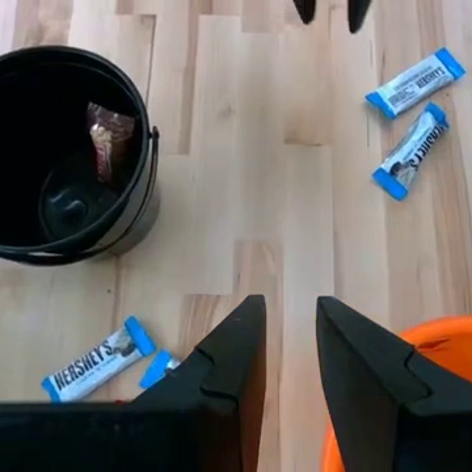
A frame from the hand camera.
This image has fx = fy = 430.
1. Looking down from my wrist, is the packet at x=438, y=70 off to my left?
no
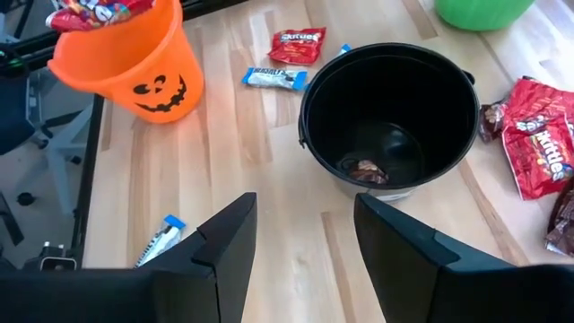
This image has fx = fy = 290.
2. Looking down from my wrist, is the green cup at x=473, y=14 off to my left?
no
